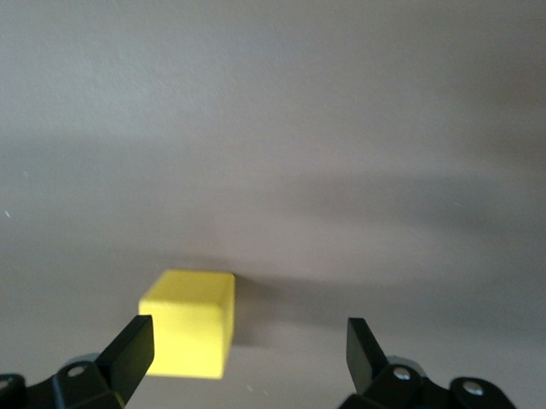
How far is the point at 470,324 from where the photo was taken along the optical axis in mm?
237

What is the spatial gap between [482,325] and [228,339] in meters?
0.183

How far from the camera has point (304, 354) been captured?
0.816 ft

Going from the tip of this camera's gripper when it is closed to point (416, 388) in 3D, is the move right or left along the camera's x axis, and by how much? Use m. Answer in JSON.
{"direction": "right", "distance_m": 0.053}

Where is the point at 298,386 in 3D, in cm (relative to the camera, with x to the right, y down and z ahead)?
(1.8, 14.0, 25.4)

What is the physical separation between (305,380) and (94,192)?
210mm

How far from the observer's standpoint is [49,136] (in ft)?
0.734

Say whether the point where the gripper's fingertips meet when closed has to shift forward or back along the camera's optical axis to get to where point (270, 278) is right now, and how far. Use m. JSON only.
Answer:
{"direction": "forward", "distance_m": 0.074}

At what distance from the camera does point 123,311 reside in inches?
9.77

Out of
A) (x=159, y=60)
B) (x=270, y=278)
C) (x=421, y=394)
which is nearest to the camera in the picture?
(x=421, y=394)

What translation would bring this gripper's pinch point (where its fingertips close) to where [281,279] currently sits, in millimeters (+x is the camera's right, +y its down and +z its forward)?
(15, -6, 73)

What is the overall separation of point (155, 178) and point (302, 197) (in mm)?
101

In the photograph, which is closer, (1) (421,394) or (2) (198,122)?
(1) (421,394)

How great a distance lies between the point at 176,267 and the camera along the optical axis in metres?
0.239

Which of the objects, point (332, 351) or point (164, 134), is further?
point (332, 351)

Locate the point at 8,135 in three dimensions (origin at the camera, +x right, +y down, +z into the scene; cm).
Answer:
(-18.4, -4.9, 22.5)

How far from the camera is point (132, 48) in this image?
21.0cm

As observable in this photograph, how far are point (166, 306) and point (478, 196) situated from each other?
211 millimetres

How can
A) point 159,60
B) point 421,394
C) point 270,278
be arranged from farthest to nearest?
point 270,278, point 159,60, point 421,394

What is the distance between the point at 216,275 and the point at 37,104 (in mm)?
167

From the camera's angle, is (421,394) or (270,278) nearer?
(421,394)

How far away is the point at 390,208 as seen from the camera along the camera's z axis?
0.223 metres

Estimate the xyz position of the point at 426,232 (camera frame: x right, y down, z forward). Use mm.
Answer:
(103, 18, 225)

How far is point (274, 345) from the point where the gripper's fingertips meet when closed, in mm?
96

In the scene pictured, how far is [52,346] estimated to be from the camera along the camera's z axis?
257 millimetres

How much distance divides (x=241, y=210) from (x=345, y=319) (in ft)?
0.363

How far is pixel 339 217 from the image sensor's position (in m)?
0.226
